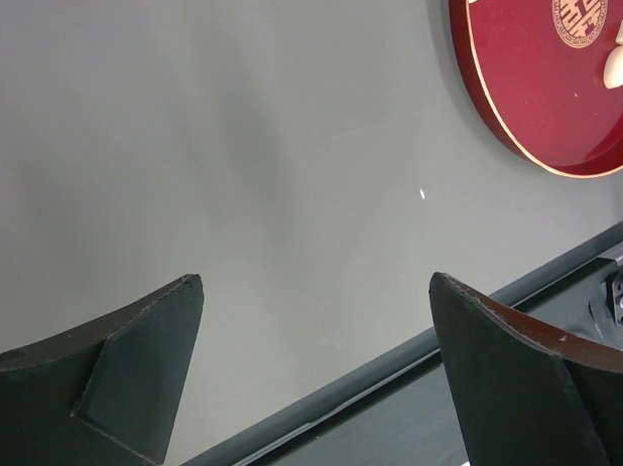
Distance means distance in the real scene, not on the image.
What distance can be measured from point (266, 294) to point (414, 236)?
13.1cm

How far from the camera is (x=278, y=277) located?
28.6 centimetres

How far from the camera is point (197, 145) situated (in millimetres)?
249

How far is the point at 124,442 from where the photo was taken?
9.1 centimetres

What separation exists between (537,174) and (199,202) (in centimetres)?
30.8

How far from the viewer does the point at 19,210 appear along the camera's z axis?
220 millimetres

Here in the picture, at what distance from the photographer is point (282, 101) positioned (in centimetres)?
26.4

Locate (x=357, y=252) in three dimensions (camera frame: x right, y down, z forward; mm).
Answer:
(36, 15, 307)

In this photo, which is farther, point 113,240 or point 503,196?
point 503,196

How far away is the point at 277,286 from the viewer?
0.287 m

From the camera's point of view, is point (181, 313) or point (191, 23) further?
point (191, 23)

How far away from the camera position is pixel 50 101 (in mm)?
216

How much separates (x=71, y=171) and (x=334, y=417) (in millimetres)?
272

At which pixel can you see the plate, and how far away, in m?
(528, 142), 0.349 m

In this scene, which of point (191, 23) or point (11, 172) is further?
point (191, 23)

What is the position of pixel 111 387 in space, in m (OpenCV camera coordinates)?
(-0.044, 0.034, 0.085)

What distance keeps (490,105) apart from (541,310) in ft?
0.750

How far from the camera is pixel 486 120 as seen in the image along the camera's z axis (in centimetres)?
32.3
